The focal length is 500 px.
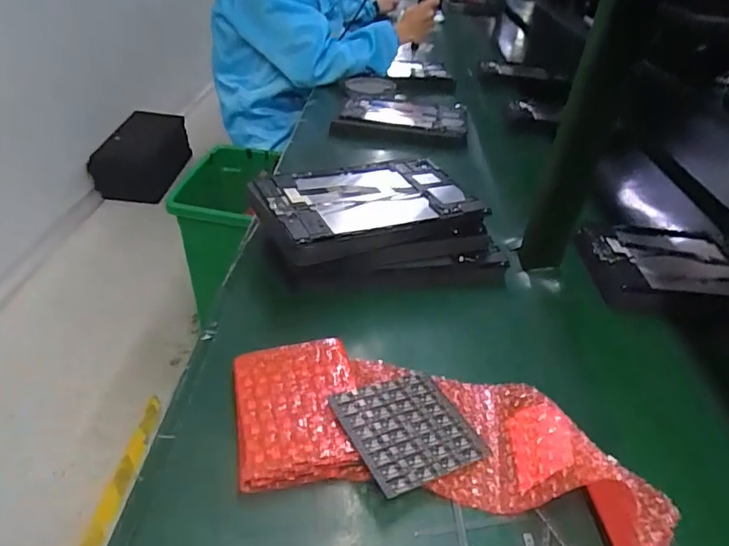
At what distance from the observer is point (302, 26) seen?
3.559 ft

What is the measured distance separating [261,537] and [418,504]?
11.3 cm

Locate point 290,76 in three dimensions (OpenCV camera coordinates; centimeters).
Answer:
(-16.5, -43.9, 112.3)

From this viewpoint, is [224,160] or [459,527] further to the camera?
[224,160]

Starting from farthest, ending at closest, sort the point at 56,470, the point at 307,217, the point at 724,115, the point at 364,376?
the point at 724,115
the point at 56,470
the point at 307,217
the point at 364,376

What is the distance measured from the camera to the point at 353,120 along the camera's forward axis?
907mm

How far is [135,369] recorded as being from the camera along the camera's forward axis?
1.227 metres

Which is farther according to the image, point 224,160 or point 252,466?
point 224,160

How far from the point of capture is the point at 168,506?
353 mm

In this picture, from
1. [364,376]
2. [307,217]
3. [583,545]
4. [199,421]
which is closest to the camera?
[583,545]

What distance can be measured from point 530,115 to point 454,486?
2.693 feet

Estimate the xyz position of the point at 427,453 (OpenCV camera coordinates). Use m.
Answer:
(0.049, 0.139, 0.388)

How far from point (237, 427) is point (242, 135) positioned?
1068mm

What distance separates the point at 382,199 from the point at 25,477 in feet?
3.185

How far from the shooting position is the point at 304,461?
0.368m

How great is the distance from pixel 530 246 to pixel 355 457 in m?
0.393

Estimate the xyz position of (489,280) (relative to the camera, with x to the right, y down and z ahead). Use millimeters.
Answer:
(146, 8, 583)

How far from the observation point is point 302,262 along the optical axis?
50.5 cm

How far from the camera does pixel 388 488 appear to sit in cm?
35.2

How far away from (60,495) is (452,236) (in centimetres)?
99.3

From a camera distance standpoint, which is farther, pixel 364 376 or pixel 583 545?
pixel 364 376

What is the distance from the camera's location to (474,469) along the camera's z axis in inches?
15.40

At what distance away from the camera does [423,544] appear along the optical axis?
0.347 meters
